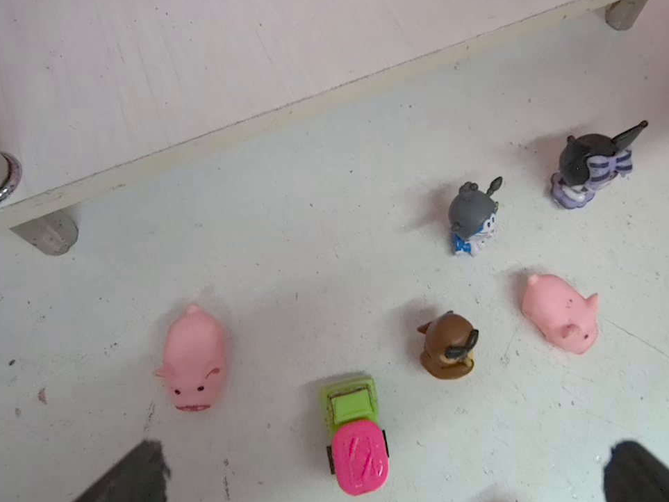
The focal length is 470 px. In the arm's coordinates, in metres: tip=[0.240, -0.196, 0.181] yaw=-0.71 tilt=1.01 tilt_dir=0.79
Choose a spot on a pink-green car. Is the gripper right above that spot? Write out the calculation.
Pink-green car: at (355, 441)
Going straight down, the gripper lands at: (352, 487)
Offset right in the picture ≈ 0.001 m
Offset up in the picture ≈ 0.018 m
Picture right, in the arm's axes = (cos(yaw), sin(yaw)) = (cos(-0.71), sin(-0.71)) = (0.758, -0.652)
Picture up, in the arm's axes = (-sin(yaw), cos(yaw)) = (0.652, 0.758)
Move = offset right × picture right + offset up × picture up = 0.001 × (0.758, -0.652) + 0.018 × (0.652, 0.758) = (0.012, 0.013) m
Target = tip + move = (0.240, -0.196) + (0.012, 0.013) = (0.252, -0.183) m
Distance to move = √(0.012² + 0.013²) = 0.018 m
Lined up (within 0.02 m)? 0.018 < 0.02, so yes
